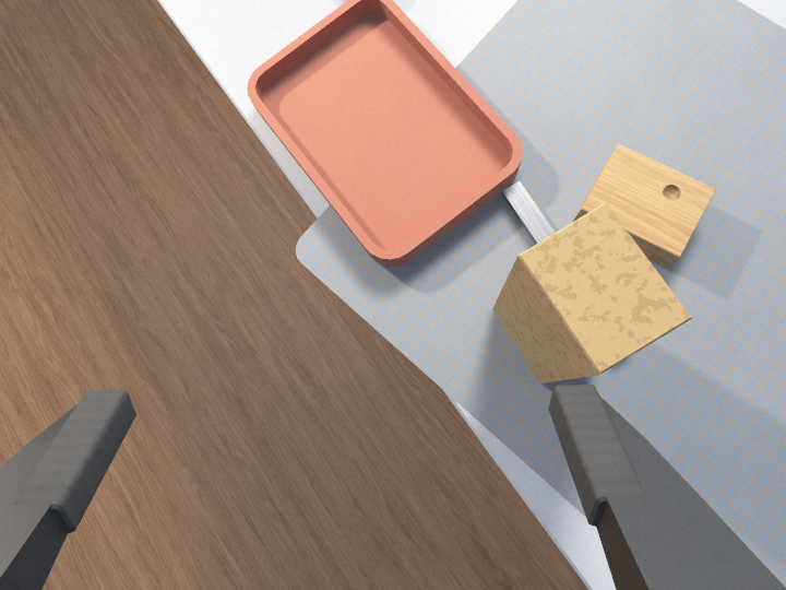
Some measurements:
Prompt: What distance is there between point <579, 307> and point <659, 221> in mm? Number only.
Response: 164

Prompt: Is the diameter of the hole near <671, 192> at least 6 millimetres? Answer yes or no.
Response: Yes.

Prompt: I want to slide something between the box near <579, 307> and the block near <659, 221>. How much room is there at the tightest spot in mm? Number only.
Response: 45

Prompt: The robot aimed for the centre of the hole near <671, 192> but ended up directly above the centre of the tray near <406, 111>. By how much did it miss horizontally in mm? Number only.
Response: 205

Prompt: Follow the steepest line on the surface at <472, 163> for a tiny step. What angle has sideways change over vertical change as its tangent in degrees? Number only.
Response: 90

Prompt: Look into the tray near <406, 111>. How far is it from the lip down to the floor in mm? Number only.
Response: 15

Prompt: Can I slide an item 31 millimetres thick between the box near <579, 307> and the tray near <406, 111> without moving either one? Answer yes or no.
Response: Yes.

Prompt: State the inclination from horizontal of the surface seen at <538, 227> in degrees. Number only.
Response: 0

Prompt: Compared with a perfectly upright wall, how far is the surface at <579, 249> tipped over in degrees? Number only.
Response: 90

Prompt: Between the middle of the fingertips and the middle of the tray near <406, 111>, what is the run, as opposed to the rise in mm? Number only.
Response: 200

